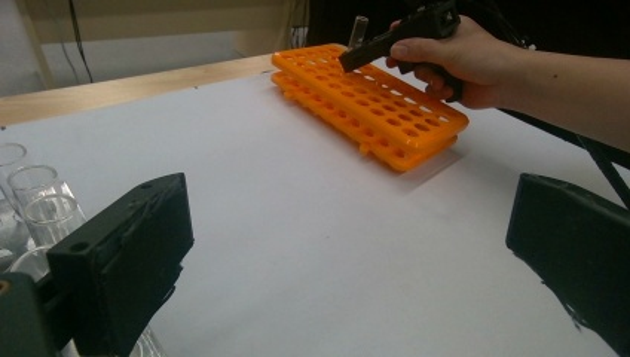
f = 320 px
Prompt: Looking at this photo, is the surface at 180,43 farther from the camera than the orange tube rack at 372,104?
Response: yes

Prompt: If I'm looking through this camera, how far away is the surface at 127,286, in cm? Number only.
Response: 6.3

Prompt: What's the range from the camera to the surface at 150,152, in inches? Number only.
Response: 12.5

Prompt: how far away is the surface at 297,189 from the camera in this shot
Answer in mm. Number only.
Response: 312

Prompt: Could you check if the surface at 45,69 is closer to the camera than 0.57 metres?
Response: no

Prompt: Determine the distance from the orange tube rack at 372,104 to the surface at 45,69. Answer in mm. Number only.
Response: 1488

